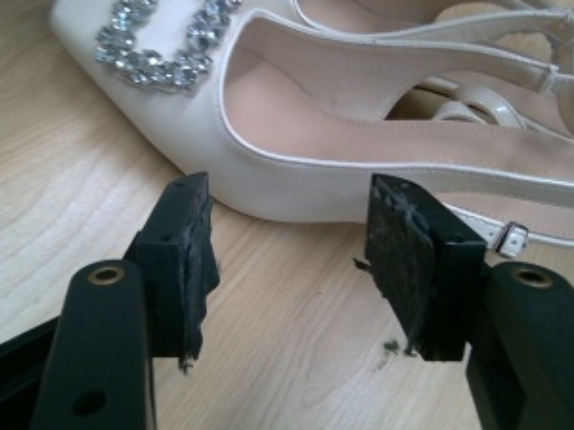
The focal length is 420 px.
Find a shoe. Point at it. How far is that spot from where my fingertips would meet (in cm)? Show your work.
Where the fingertips would meet: at (284, 228), depth ≈ 11.4 cm
Shoe: at (284, 125), depth ≈ 18.7 cm
Forward = object depth - fingertip depth = 18.7 - 11.4 = 7.3 cm
Right of the fingertips ≈ 0.6 cm
Down from the fingertips ≈ -4.1 cm
Total distance = √(forward² + right² + down²) = √(7.3² + 0.6² + (-4.1)²) = 8.4 cm
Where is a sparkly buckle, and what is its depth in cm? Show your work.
Location: (152, 71)
Opposite edges: (118, 2), (211, 47)
Span in pixels = √((211 - 118)² + (47 - 2)²) = 103 px
Actual span ≈ 3.8 cm
Depth = focal length · actual span / span in pixels = 420 · 3.8 / 103 = 15.5 cm
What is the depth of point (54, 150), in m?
0.161
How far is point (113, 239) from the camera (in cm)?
15.8
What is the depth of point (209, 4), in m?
0.156
